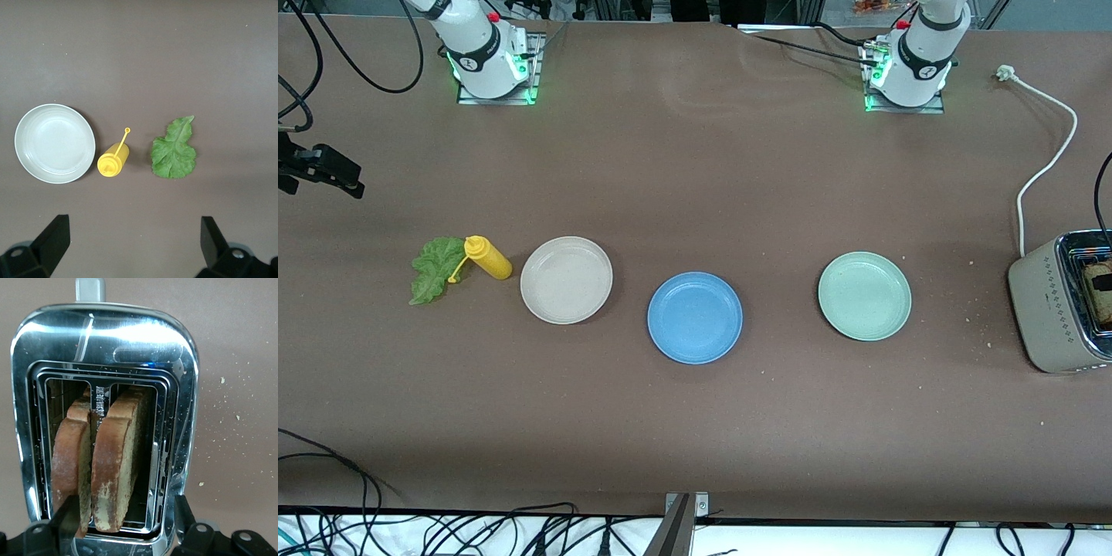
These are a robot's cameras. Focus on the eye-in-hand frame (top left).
Question: What gripper opening do I need for the lettuce at <175, 149>?
A. 10 cm
B. 19 cm
C. 68 cm
D. 36 cm
Answer: A

Question: How long is the lettuce at <175, 149> please?
A. 31 cm
B. 46 cm
C. 14 cm
D. 21 cm
Answer: C

Question: Please report the distance between the lens and the lettuce at <175, 149>.
A. 103 cm
B. 55 cm
Answer: B

